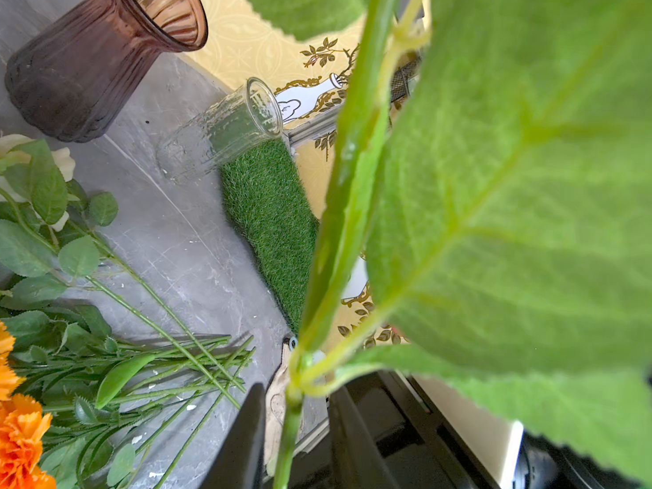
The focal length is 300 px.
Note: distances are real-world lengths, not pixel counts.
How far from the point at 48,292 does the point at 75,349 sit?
0.066m

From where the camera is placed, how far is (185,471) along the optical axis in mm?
384

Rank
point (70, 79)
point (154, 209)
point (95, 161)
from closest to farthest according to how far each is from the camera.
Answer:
point (70, 79)
point (95, 161)
point (154, 209)

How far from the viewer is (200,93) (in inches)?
22.27

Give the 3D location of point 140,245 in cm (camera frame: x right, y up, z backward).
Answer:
(-25.9, -0.1, -38.7)

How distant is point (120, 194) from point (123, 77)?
0.158 meters

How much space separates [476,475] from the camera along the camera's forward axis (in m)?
0.134

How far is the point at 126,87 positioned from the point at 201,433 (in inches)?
16.97

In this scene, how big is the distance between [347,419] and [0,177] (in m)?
0.357

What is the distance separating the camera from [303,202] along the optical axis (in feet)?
2.727

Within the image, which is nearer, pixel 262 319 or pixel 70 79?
pixel 70 79

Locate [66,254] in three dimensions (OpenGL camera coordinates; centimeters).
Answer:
(-25.7, -0.9, -26.6)

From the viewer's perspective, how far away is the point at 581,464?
164mm

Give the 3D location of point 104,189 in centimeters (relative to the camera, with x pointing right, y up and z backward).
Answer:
(-29.3, 6.9, -35.7)

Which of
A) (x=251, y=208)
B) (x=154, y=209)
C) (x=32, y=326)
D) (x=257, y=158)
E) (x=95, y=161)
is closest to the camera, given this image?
(x=32, y=326)

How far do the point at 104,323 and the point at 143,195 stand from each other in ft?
0.584

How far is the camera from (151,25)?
0.217 metres

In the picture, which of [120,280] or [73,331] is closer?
[73,331]

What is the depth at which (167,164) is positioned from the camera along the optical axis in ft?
1.416

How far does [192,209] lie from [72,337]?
25.2 cm

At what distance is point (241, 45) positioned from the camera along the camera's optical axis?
0.583 metres

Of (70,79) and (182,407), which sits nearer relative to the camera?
(70,79)

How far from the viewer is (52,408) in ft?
0.737
